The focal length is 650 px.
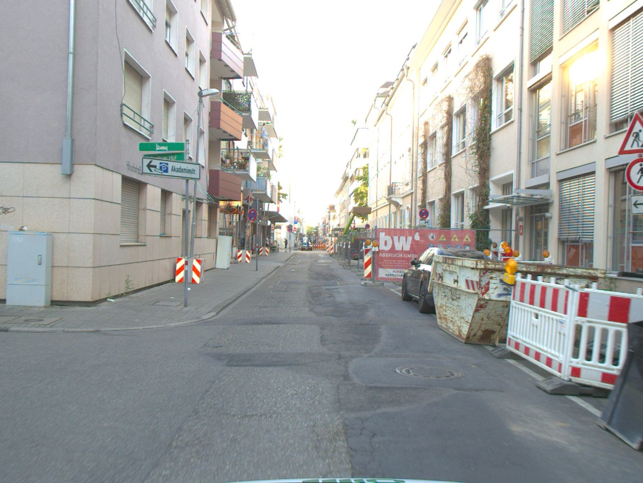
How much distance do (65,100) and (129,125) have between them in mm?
2250

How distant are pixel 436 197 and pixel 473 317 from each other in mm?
28527

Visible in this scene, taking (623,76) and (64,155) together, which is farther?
(623,76)

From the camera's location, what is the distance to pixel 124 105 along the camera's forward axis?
49.2ft

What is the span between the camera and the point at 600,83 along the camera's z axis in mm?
16095

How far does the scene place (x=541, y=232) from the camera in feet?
68.7

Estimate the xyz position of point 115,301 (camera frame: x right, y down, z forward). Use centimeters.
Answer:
(-454, 126, 1431)

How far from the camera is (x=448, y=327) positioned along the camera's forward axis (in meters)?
11.3

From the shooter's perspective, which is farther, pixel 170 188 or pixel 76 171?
pixel 170 188

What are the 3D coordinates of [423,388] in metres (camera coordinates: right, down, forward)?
(1.04, 1.42, 6.61)

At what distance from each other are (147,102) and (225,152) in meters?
17.0

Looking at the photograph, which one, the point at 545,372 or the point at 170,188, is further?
the point at 170,188

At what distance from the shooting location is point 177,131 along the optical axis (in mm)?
20919

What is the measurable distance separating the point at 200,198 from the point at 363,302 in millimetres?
11724

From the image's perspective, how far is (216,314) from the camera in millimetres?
13317

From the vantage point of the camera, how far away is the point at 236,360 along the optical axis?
8.13 meters

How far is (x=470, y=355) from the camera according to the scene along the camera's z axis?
888 centimetres

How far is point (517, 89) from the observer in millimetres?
22984

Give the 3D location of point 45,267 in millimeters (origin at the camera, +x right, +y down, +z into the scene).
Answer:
(-5480, 500, 12861)

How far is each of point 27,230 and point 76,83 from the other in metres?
3.03

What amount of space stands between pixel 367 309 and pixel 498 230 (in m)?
13.2

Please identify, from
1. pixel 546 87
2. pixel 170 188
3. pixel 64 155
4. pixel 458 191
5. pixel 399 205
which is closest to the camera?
pixel 64 155

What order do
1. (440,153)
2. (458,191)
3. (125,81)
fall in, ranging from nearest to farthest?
1. (125,81)
2. (458,191)
3. (440,153)
